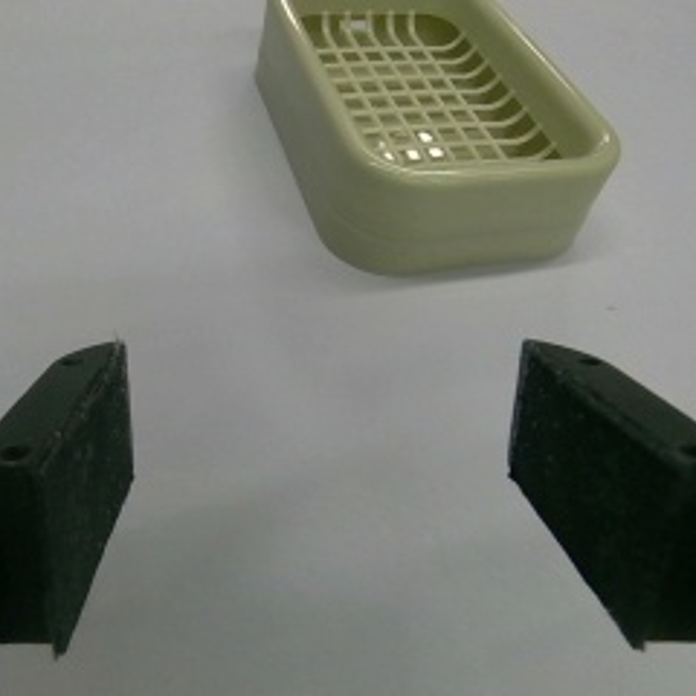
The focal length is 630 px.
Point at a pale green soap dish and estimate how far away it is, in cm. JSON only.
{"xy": [500, 181], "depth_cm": 16.7}
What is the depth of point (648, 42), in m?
0.292
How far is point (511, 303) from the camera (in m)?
0.183
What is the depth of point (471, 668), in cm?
12.3
